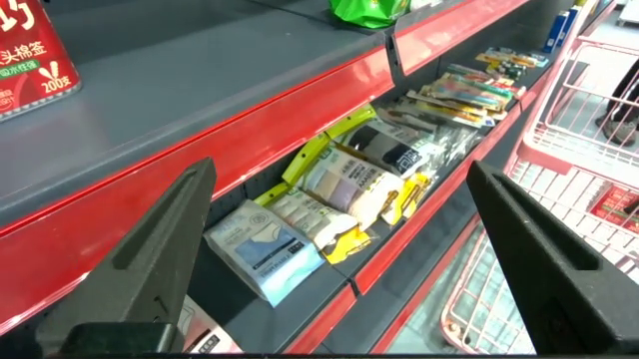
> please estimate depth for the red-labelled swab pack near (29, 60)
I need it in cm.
Maybe 19.1 cm.
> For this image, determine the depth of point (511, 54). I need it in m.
The depth is 1.237 m.
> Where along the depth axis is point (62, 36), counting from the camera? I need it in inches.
I'd say 12.0 in.
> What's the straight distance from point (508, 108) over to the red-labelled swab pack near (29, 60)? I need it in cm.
About 108.2 cm, straight-line.
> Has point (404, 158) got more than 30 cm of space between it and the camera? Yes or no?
yes
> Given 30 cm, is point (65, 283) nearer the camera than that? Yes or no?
yes
